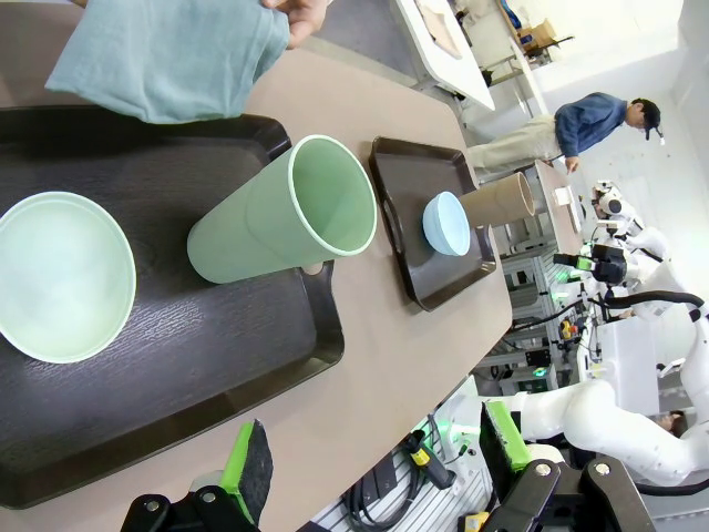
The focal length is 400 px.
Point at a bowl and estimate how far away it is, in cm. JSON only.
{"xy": [68, 266], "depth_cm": 25.1}
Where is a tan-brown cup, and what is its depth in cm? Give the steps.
Pixel: (501, 202)
Edge pixels: (490, 182), (504, 223)
Size in pixels = √((504 − 490)² + (223 − 182)²) = 43 px
True size ≈ 8.3 cm
Depth = focal length × true size ÷ size in pixels = 400 × 8.3 ÷ 43 = 77.2 cm
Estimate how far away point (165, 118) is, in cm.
26.8
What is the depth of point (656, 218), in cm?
349.9
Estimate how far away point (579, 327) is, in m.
2.22
